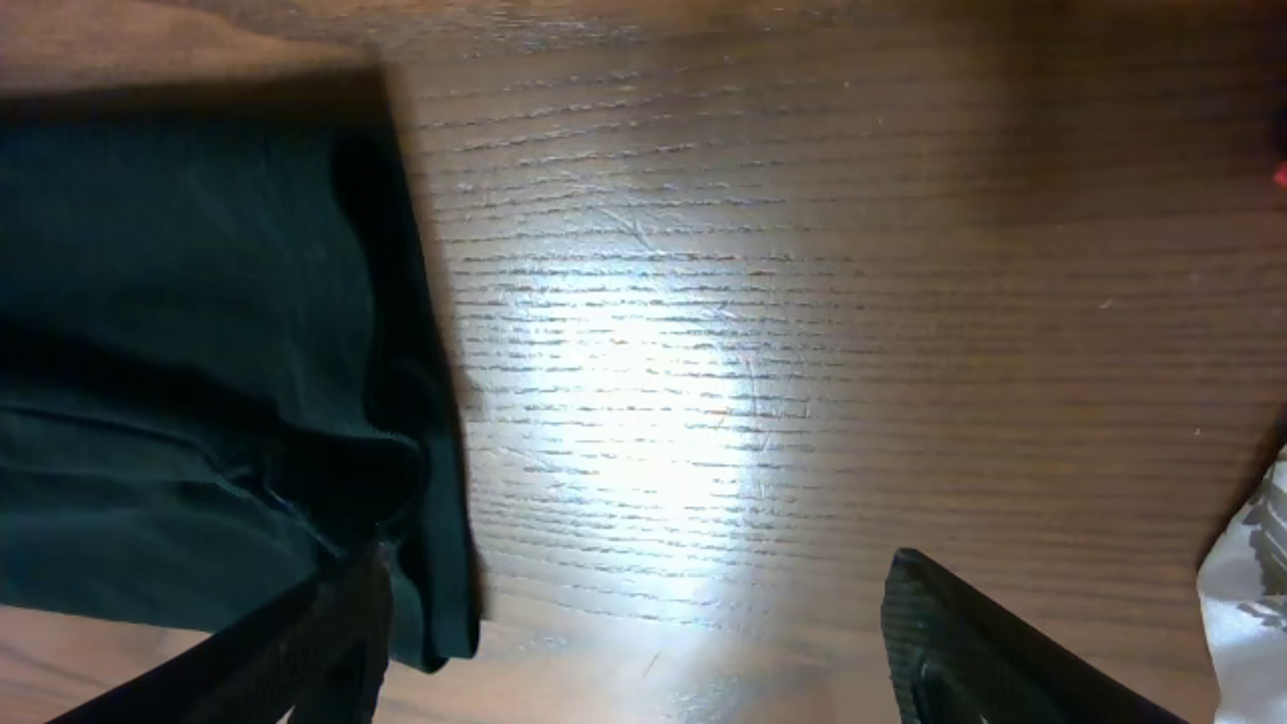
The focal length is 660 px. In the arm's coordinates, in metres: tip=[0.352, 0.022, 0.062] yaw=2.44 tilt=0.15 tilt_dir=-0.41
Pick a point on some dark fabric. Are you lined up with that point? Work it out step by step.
Dark fabric: at (230, 429)
Spot straight below the gripper: (682, 364)
Gap right in the image: about -0.116 m
Gap up in the image: about -0.019 m
Image right, in the arm's axes = (cos(yaw), sin(yaw)) = (cos(2.44), sin(2.44)) = (-0.764, 0.645)
Image up, in the arm's axes = (-sin(yaw), cos(yaw)) = (-0.645, -0.764)
Move = gap right * image right + gap up * image up = -0.116 * (-0.764, 0.645) + (-0.019) * (-0.645, -0.764) = (0.101, -0.060) m
Target = tip + move = (0.352, 0.022) + (0.101, -0.060) = (0.453, -0.038) m
Length of the move = sqrt(0.101^2 + (-0.060)^2) = 0.117 m
Lined up (within 0.02 m)? 0.117 >= 0.02, so no
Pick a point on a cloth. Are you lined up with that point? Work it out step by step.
Cloth: at (1243, 566)
Spot straight below the gripper: (682, 364)
Gap right in the image: about 0.133 m
Gap up in the image: about -0.036 m
Image right, in the arm's axes = (cos(yaw), sin(yaw)) = (cos(2.44), sin(2.44)) = (-0.764, 0.645)
Image up, in the arm's axes = (-sin(yaw), cos(yaw)) = (-0.645, -0.764)
Move = gap right * image right + gap up * image up = 0.133 * (-0.764, 0.645) + (-0.036) * (-0.645, -0.764) = (-0.078, 0.113) m
Target = tip + move = (0.352, 0.022) + (-0.078, 0.113) = (0.274, 0.135) m
Length of the move = sqrt((-0.078)^2 + 0.113^2) = 0.137 m
Lined up (within 0.02 m)? 0.137 >= 0.02, so no
